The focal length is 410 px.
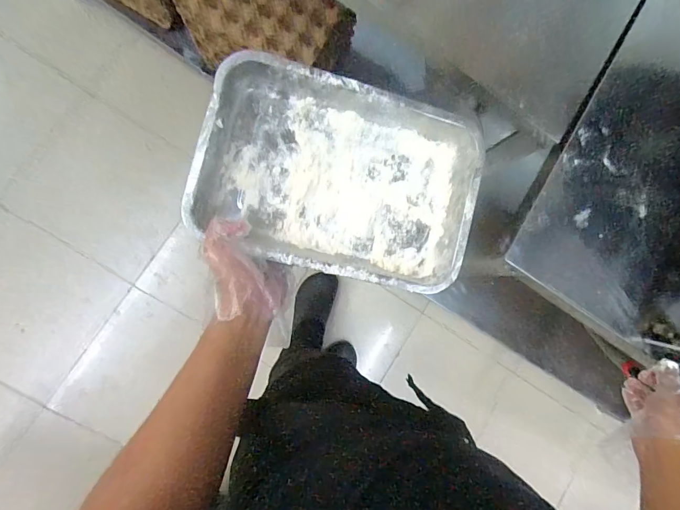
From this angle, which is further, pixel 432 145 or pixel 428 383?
pixel 428 383

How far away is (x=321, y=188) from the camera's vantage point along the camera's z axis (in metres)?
0.496

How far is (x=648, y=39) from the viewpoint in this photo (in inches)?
21.44

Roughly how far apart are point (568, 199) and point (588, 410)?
105.2 cm

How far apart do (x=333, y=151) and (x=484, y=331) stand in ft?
3.555

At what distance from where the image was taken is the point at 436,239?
1.679 ft

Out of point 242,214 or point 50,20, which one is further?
point 50,20

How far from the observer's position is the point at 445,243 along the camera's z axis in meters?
0.499

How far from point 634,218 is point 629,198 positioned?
0.028m

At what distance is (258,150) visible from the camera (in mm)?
492

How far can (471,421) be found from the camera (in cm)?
137.3

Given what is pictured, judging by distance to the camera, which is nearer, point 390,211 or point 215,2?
point 390,211

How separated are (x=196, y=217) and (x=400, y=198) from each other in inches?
9.35

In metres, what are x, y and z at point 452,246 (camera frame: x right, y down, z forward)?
(0.134, -0.010, 0.480)

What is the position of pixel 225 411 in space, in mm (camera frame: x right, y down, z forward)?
(-101, 140, 379)

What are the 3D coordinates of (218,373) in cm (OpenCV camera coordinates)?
(-10.9, 10.7, 38.4)

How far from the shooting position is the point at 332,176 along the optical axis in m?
0.499

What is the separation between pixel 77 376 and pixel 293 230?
1.118 m

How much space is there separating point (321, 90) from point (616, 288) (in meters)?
0.466

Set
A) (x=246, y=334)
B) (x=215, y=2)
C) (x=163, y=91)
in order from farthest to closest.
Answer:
(x=163, y=91)
(x=215, y=2)
(x=246, y=334)

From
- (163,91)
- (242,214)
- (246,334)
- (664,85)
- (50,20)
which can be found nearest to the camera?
(246,334)

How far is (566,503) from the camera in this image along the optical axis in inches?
42.14

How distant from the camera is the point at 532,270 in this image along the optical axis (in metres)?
0.514
